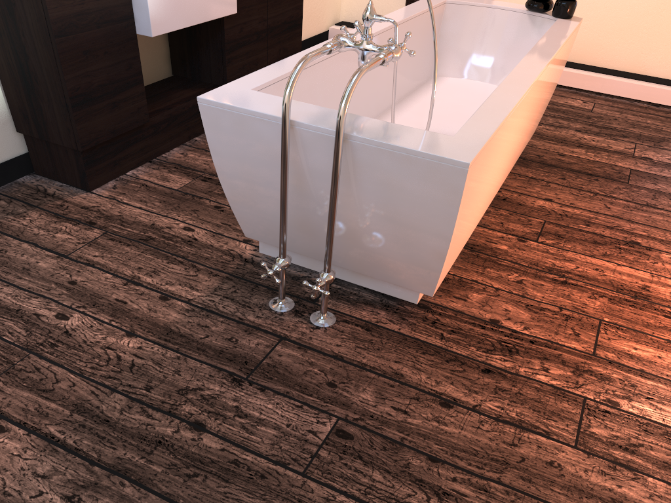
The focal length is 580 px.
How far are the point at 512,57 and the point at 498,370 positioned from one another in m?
2.02

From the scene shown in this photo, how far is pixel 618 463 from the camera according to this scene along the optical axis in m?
1.55

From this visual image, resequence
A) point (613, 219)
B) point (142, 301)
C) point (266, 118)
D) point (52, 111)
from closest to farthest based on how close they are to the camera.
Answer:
point (266, 118) → point (142, 301) → point (52, 111) → point (613, 219)

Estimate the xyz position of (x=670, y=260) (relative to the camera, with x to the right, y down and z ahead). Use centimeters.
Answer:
(137, -6, 238)

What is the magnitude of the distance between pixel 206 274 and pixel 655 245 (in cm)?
186

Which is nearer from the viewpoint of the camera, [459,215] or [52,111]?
[459,215]

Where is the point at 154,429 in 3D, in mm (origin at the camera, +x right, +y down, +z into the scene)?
(-479, 410, 1534)

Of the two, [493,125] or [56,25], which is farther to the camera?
[56,25]

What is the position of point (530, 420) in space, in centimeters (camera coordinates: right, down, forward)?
(55, 41, 165)

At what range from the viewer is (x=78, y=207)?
2.40m

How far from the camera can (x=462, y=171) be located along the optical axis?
1.42 m

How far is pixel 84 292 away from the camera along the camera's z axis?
1959 millimetres

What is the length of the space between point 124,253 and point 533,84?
1.59m

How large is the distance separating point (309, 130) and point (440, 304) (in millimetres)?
816

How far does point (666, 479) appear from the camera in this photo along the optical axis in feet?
4.99

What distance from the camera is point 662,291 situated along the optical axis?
86.4 inches

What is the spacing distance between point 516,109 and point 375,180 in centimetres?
58

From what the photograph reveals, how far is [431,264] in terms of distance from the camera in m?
1.75

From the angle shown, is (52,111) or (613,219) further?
(613,219)

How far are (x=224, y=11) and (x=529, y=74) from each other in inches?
59.7

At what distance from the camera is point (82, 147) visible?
236cm

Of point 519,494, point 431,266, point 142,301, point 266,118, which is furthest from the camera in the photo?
point 142,301

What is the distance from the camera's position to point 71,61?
2175mm
